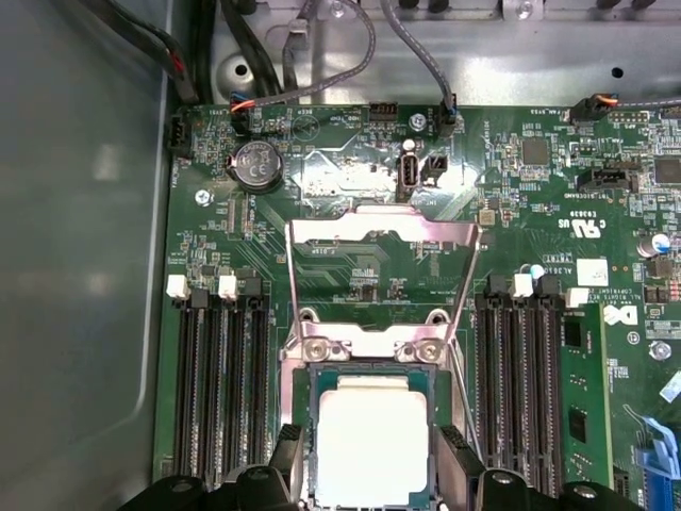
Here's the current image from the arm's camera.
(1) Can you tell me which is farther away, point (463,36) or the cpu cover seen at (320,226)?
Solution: point (463,36)
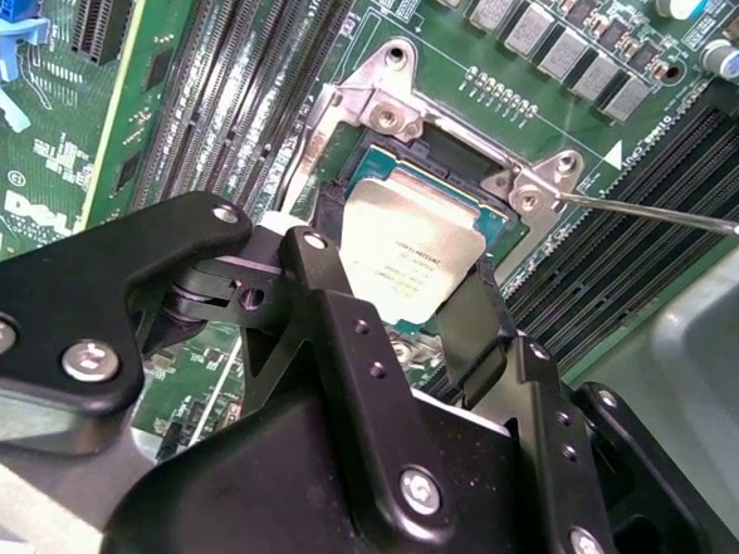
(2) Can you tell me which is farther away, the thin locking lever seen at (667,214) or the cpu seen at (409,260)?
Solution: the cpu
